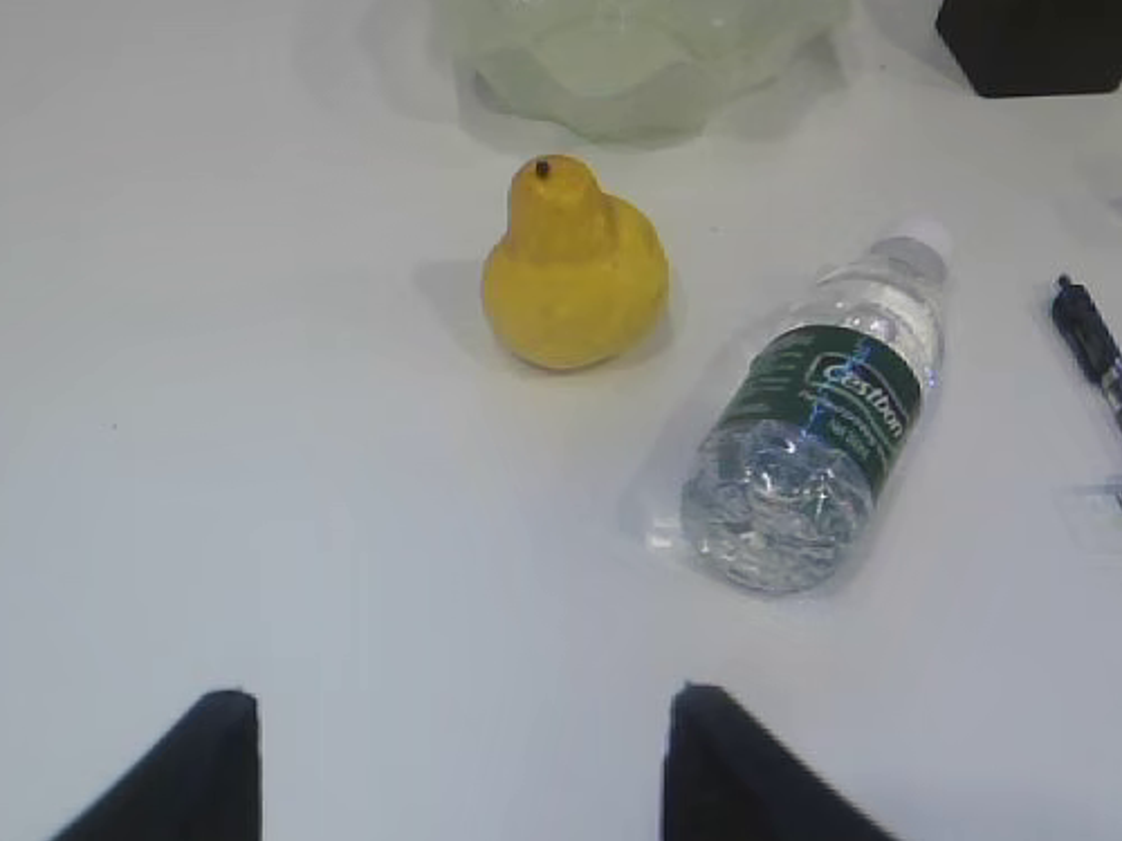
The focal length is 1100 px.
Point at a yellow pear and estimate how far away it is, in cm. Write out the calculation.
Location: (577, 272)
Opposite edges: (548, 369), (605, 194)
Span in the image = sqrt((605 - 548)**2 + (369 - 194)**2) = 184 px
Actual span ~ 7.2 cm
Distance = focal length * actual span / span in the image = 1100 * 7.2 / 184 = 43.0 cm
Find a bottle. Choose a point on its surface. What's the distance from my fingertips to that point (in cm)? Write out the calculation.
Where the fingertips would meet: pixel (461, 767), depth ~ 12.0 cm
Bottle: pixel (802, 451), depth ~ 36.1 cm
Ahead = object depth - fingertip depth = 36.1 - 12.0 = 24.1 cm
Right of the fingertips ~ 11.6 cm
Down from the fingertips ~ -4.0 cm
Total distance = sqrt(ahead**2 + right**2 + down**2) = sqrt(24.1**2 + 11.6**2 + (-4.0)**2) = 27.0 cm
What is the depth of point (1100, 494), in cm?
41.9
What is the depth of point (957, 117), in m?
0.567
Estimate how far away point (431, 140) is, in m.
0.558
